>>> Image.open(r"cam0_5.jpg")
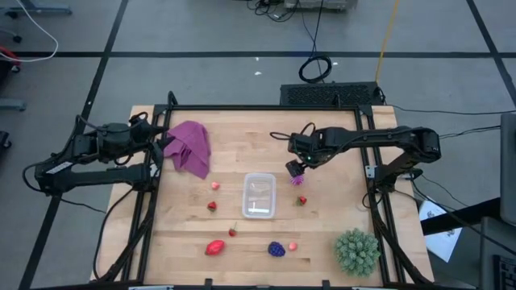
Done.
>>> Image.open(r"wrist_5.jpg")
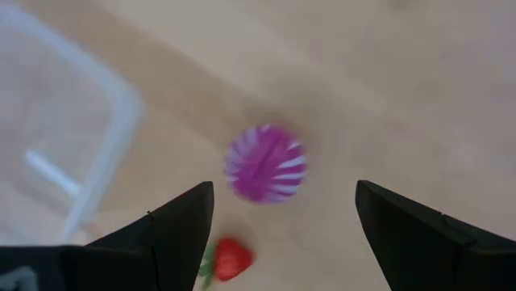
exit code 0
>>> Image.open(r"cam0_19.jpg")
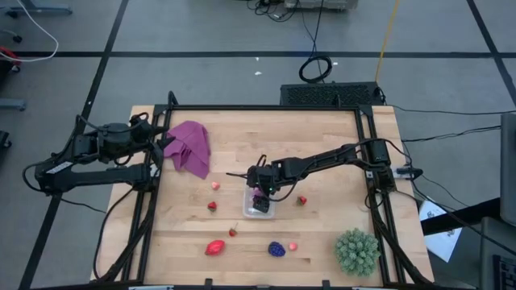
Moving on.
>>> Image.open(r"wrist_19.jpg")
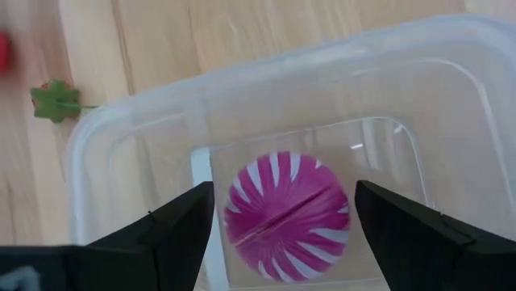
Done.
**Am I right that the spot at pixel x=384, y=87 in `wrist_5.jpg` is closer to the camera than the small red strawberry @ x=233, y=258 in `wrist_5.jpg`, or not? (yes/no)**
yes

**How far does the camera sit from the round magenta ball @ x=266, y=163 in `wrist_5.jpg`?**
Its depth is about 16.4 cm.

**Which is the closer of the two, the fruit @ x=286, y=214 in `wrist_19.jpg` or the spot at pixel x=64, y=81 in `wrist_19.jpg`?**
Looks like the fruit @ x=286, y=214 in `wrist_19.jpg`.

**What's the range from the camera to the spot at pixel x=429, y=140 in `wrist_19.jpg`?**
I'd estimate 12.7 cm.

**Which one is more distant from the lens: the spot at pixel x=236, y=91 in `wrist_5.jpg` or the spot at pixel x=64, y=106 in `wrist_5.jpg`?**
The spot at pixel x=64, y=106 in `wrist_5.jpg` sits farther back.

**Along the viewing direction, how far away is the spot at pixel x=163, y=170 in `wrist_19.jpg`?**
Roughly 16.0 cm from the viewpoint.

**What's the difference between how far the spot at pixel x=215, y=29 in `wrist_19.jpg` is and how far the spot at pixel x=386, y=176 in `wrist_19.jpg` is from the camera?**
Depth difference is 2.7 cm.

